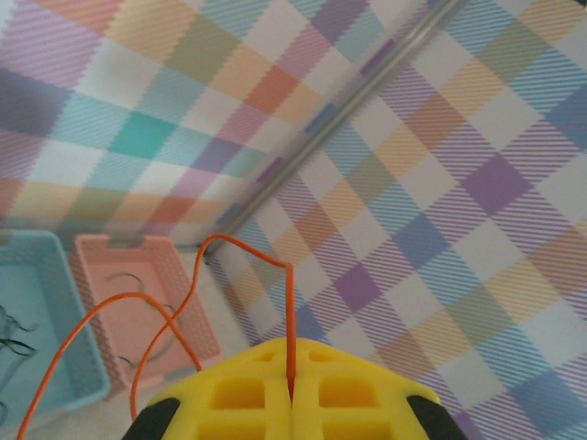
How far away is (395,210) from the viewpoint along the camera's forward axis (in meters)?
0.77

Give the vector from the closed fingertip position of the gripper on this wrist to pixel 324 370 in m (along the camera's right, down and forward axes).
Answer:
(0.006, -0.005, -0.020)

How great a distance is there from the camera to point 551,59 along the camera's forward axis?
627mm

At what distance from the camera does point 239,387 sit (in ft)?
0.24

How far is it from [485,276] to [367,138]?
0.38m

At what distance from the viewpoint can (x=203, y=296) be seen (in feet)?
2.90

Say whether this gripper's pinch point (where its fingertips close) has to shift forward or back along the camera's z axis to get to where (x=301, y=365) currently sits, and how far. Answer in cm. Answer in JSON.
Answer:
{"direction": "back", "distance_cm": 1.8}

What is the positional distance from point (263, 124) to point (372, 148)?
0.820 ft

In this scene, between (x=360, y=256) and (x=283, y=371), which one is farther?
(x=360, y=256)

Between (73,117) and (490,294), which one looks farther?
(490,294)

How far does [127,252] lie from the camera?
752 mm

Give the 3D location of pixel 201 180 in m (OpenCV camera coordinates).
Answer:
(-0.189, -0.089, 0.784)

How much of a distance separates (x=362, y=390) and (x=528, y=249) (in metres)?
0.70

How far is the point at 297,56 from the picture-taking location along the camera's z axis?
2.092ft

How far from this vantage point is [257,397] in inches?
2.85

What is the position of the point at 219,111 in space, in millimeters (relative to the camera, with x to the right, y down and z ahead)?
(-123, -197, 646)

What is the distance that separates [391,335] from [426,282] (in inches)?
5.42

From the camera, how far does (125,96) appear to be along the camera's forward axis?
520 millimetres

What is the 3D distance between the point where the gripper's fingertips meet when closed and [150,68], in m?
0.52

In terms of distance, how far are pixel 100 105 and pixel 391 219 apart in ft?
1.91

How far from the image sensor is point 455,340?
70.0cm

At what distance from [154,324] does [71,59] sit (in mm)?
504

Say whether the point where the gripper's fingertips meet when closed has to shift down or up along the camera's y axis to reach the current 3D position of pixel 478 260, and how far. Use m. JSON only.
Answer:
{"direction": "down", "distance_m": 0.040}

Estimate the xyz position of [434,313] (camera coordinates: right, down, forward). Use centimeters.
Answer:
(29.4, 18.5, 72.3)

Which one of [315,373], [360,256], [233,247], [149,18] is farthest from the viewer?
[233,247]

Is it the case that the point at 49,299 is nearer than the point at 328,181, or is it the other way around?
the point at 49,299

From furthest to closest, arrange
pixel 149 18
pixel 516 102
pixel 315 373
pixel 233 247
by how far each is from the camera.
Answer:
pixel 233 247 → pixel 516 102 → pixel 149 18 → pixel 315 373
